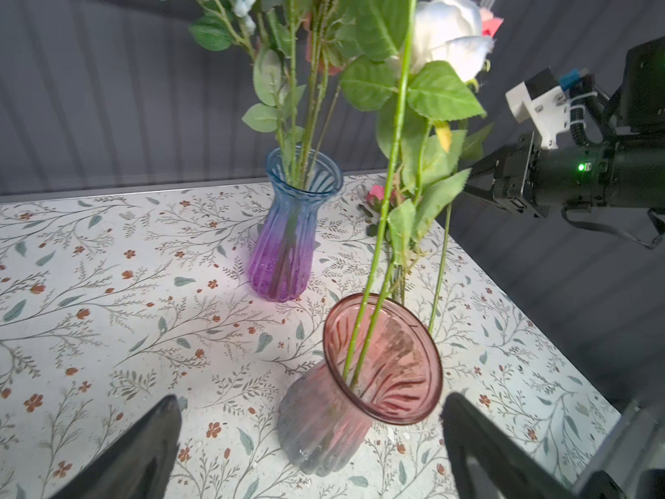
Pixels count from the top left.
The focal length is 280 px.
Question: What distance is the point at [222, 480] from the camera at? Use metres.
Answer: roughly 0.301 metres

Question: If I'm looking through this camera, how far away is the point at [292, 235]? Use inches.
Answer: roughly 14.9 inches

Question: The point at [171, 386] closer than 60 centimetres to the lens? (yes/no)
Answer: yes

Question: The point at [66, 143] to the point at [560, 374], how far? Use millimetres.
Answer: roughly 976 millimetres

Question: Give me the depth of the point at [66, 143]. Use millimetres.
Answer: roughly 447 millimetres

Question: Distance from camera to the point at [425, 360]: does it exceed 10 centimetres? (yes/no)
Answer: yes

